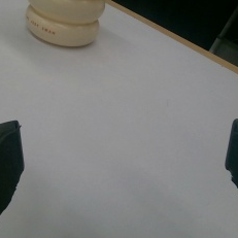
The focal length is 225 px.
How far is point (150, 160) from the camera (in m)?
0.197
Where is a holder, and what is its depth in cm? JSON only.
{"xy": [64, 19], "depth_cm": 27.6}
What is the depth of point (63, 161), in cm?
17.3
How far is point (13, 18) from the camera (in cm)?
32.6
